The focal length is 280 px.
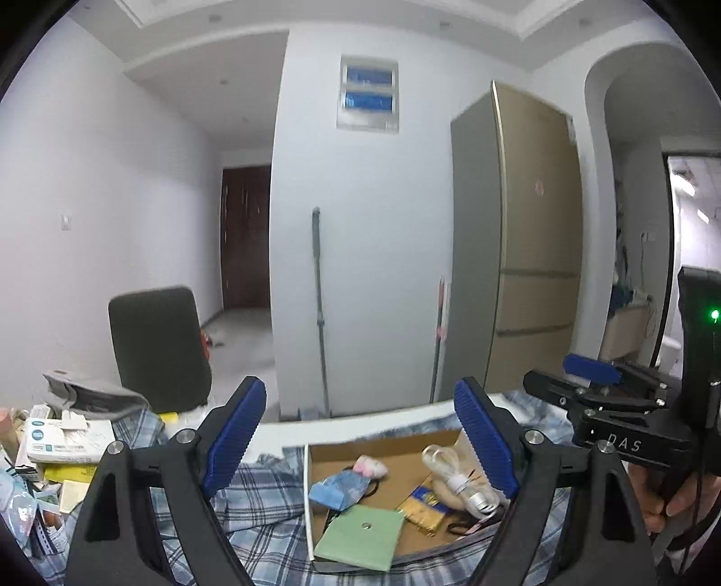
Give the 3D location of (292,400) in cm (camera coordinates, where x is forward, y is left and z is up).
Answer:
(149.8, 39.2, -55.4)

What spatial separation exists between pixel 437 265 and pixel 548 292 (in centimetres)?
61.2

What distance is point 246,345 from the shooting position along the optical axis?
106.77 inches

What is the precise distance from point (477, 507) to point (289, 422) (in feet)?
4.821

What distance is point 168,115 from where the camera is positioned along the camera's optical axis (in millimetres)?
1688

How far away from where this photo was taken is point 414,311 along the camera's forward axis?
1.476 meters

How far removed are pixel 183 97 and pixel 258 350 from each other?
2637mm

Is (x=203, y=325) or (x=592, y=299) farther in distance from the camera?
(x=203, y=325)

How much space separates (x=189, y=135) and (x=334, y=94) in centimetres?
219.8

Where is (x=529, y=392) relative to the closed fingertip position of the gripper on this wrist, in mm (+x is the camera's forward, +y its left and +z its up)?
(30, -118, -27)

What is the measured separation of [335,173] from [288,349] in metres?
0.942

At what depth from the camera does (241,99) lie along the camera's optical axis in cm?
195.7

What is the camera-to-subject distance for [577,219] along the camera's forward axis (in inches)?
37.63

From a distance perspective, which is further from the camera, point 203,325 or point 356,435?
point 203,325

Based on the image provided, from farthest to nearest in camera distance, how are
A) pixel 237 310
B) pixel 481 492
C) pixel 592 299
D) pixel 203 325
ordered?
pixel 237 310, pixel 203 325, pixel 592 299, pixel 481 492

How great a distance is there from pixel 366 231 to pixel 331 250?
0.644 ft

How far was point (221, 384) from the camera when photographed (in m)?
1.936

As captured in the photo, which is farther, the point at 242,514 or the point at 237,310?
the point at 237,310

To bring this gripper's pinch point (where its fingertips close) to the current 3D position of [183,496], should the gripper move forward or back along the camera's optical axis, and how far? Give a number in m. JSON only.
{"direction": "back", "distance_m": 0.081}

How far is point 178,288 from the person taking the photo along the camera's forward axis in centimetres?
83.1

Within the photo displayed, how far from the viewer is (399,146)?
1.274 metres

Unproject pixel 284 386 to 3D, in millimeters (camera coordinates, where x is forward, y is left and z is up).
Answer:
(1474, 426, -465)

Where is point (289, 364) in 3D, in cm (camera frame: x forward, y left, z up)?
(144.6, 38.1, -32.5)

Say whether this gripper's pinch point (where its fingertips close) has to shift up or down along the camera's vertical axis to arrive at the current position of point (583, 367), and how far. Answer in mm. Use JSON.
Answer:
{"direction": "down", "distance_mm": 20}

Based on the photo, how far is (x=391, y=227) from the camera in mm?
1364

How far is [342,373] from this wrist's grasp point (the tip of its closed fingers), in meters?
1.411

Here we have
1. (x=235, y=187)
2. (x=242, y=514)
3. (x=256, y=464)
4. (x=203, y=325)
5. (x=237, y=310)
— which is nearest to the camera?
(x=242, y=514)
